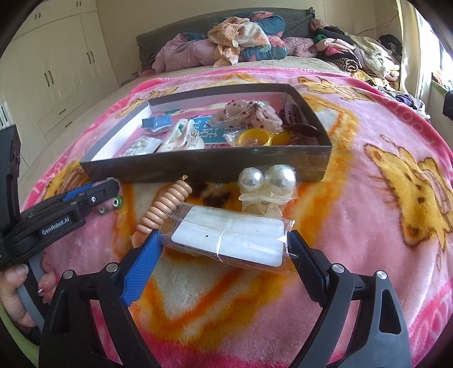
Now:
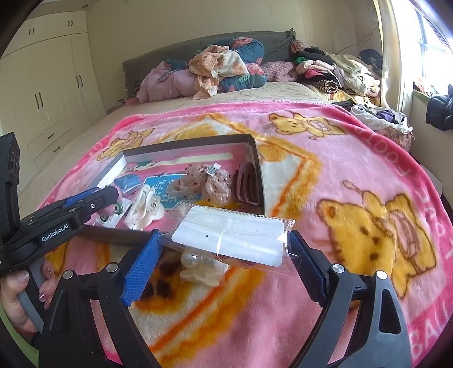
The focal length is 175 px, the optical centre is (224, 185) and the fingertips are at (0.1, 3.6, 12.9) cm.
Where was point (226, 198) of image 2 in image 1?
[281, 125]
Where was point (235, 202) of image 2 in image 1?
[288, 133]
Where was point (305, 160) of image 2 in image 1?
[342, 114]
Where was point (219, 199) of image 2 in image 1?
[274, 126]
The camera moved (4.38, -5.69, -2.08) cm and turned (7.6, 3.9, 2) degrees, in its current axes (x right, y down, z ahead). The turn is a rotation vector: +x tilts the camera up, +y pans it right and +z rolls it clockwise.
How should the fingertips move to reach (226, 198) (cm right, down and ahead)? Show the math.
Match in image 1: (281, 125)
Lens distortion: too large to triangulate
Depth by eye ≈ 20.3 cm
Right of the camera = (x − centre x) × depth / focal length = (226 − 224) × 20.3 / 175 = 0.2 cm
Down from the camera = (y − centre y) × depth / focal length = (198 − 185) × 20.3 / 175 = 1.5 cm
From the fingertips = (right, down, depth) − fingertips = (0.2, 1.5, 20.3) − (0.1, 3.6, 12.9) = (0.1, -2.1, 7.4) cm
Between the fingers? no
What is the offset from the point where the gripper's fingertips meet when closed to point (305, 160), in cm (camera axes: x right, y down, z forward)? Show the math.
Match in image 1: (342, 114)
Lens distortion: too large to triangulate
Depth by eye ≈ 29.1 cm
Right of the camera ≈ 14.7 cm
Down from the camera ≈ -4.5 cm
From the fingertips = (right, down, depth) − fingertips = (14.7, -4.5, 29.1) − (0.1, 3.6, 12.9) = (14.6, -8.1, 16.2) cm
Between the fingers? no
